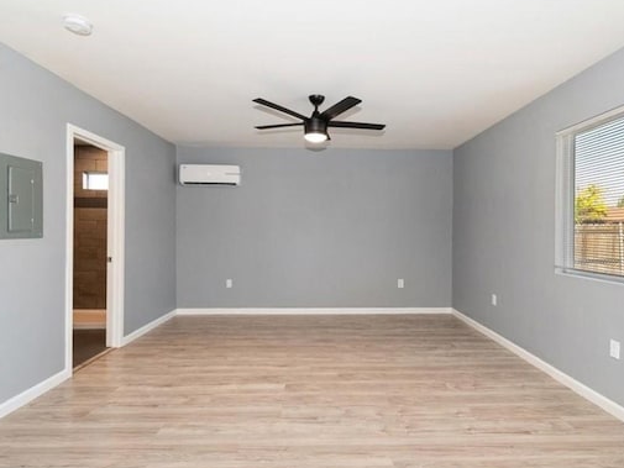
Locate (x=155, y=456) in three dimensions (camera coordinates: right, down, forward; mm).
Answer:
(-850, 1213, 2269)

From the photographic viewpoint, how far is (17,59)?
9.57ft

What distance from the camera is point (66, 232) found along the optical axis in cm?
347

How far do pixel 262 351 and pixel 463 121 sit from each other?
3324mm

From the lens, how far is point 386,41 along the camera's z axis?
2.60 m

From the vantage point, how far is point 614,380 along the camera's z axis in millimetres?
2608

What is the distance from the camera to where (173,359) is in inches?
156

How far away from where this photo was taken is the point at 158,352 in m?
4.22

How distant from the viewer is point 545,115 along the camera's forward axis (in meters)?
3.47

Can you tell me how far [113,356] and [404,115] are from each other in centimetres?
384

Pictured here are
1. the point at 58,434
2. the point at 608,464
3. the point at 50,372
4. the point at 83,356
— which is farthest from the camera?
the point at 83,356

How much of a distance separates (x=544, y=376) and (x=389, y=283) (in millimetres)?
2869

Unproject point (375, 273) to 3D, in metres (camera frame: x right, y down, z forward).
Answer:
(0.96, 0.59, 6.06)

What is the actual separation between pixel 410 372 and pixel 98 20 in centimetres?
340

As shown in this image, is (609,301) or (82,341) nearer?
(609,301)

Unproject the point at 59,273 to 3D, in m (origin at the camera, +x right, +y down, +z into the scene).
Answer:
(-2.00, 0.32, 3.38)

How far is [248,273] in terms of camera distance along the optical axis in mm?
6074

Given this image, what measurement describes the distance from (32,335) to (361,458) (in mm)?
2509

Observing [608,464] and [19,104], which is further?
[19,104]

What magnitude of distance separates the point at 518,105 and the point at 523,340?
2282 millimetres

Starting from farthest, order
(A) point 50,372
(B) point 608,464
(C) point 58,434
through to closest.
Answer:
(A) point 50,372, (C) point 58,434, (B) point 608,464

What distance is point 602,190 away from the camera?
2.93m

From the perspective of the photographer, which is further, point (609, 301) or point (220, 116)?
point (220, 116)
